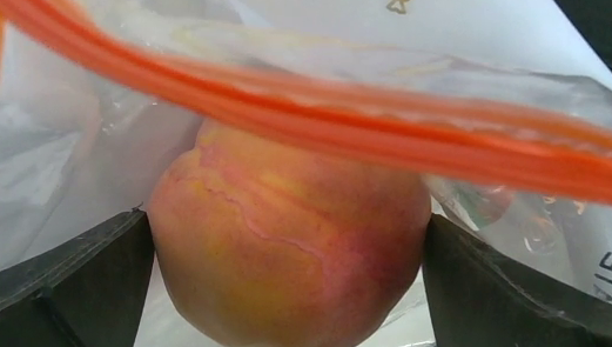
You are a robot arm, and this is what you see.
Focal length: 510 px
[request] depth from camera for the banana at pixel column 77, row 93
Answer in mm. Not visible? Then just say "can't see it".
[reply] can't see it
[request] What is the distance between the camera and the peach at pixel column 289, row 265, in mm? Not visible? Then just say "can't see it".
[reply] 115
